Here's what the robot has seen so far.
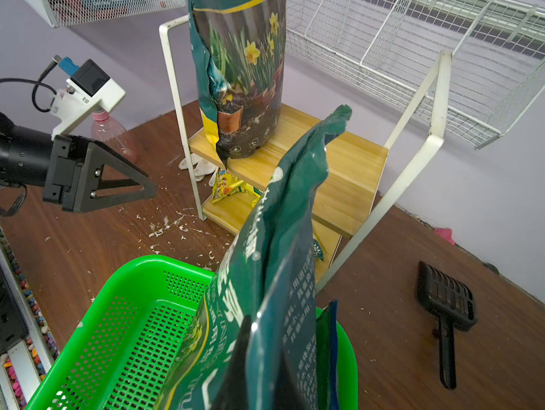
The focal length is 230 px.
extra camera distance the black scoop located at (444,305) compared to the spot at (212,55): 25.5 cm
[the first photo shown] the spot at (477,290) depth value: 54.1 cm
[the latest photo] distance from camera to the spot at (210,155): 34.7 cm
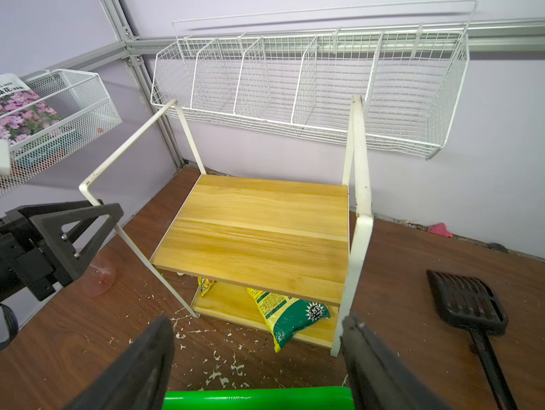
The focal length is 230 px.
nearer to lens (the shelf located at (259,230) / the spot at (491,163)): the shelf located at (259,230)
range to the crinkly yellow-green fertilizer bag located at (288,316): 42.4 cm
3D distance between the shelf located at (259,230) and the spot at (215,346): 25.4 cm
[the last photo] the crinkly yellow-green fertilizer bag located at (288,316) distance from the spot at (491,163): 47.6 cm
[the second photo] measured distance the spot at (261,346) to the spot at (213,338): 9.7 cm
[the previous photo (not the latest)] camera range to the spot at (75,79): 21.5 cm
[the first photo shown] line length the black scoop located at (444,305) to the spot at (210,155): 50.6 cm
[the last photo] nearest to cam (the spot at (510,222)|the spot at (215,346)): the spot at (215,346)
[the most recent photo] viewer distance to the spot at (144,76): 67.4 cm
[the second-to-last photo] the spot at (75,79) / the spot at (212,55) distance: 14.4 cm
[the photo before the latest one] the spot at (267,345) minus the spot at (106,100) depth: -16.8 cm
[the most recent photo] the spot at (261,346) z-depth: 44.8 cm
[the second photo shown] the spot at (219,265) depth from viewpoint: 33.0 cm
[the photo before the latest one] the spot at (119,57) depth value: 56.2 cm
